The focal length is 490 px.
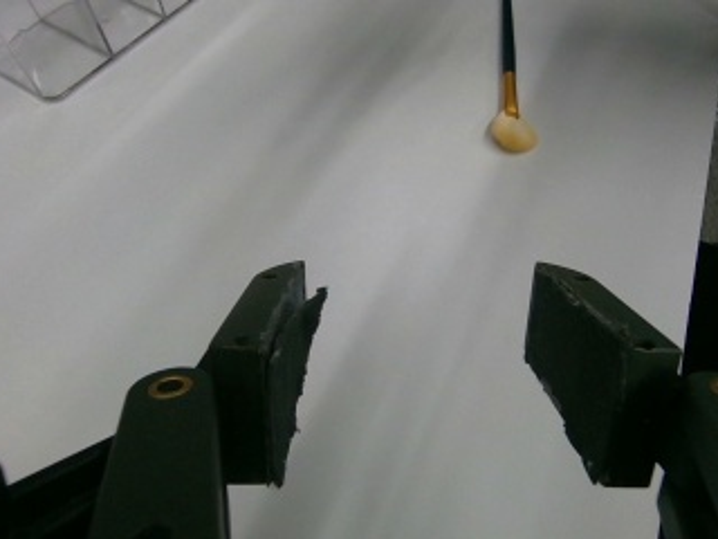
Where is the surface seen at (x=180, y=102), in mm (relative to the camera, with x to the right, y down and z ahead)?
(-96, -90, 264)

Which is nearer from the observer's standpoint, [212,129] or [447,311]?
[447,311]

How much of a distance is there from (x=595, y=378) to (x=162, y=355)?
171 mm

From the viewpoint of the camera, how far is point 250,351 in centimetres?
7.1

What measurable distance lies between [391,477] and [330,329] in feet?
0.208

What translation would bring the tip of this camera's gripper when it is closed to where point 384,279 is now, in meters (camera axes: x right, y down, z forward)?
(-0.002, -0.003, 0.106)

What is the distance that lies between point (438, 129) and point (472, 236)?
0.225ft

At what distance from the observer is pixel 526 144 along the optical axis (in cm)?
25.3

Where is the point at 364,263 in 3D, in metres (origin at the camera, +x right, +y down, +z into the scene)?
(0.003, -0.003, 0.222)

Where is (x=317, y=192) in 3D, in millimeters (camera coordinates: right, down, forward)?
(-20, -38, 240)

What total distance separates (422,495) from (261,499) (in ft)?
0.193

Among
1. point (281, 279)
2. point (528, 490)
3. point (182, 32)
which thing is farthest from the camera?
point (182, 32)

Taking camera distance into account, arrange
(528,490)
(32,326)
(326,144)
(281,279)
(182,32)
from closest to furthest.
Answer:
1. (281,279)
2. (528,490)
3. (32,326)
4. (326,144)
5. (182,32)

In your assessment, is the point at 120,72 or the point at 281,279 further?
the point at 120,72

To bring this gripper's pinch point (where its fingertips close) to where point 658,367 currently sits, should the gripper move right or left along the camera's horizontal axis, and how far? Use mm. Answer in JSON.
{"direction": "right", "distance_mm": 29}

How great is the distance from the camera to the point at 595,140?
0.262m

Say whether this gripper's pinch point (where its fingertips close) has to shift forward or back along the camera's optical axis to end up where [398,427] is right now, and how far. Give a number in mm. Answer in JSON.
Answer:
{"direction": "forward", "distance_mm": 76}

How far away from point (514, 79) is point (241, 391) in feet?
0.844

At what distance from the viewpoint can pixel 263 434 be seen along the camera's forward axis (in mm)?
74

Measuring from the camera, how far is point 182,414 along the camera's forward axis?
63mm

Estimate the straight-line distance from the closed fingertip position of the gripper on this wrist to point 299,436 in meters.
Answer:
0.100

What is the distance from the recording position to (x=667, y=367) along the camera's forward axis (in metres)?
0.068

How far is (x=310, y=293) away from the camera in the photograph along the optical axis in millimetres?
215

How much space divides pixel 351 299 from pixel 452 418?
0.065 metres

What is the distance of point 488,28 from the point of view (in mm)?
303

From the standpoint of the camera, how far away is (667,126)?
0.883ft
